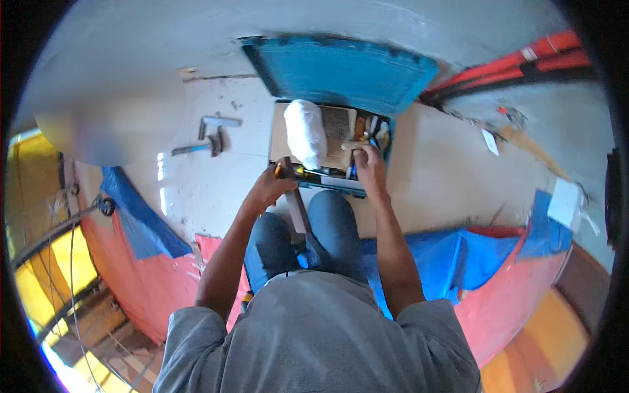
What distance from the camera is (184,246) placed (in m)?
0.950

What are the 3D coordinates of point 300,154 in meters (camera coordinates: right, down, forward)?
(-0.042, -0.140, 0.619)

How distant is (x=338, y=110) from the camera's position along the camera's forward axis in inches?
23.62

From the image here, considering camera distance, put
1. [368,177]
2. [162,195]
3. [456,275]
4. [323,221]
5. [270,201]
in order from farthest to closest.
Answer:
1. [162,195]
2. [456,275]
3. [323,221]
4. [368,177]
5. [270,201]

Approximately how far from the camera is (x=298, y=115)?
542 mm

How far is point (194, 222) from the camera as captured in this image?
0.884 meters

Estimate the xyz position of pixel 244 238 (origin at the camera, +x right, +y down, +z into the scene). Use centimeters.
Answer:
(-14.6, 8.3, 40.5)

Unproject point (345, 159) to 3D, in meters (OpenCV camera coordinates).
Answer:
(0.103, -0.130, 0.649)

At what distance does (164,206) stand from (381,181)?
1.057 meters

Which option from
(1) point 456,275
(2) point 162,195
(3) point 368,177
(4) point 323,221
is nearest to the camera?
(3) point 368,177

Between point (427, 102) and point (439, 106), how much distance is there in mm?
52

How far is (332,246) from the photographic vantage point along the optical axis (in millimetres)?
597

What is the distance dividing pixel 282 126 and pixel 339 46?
34.7 centimetres

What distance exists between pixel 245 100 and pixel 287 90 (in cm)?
25.0

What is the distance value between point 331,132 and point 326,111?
0.072m

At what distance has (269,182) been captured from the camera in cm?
44.2

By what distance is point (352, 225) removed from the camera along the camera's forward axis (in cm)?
65.9

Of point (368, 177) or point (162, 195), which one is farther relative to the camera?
point (162, 195)

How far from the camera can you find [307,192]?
694 mm

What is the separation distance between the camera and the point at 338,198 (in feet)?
2.293

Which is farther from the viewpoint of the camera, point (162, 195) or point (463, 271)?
point (162, 195)

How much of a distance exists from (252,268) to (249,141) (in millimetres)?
481

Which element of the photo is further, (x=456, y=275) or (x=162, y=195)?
(x=162, y=195)
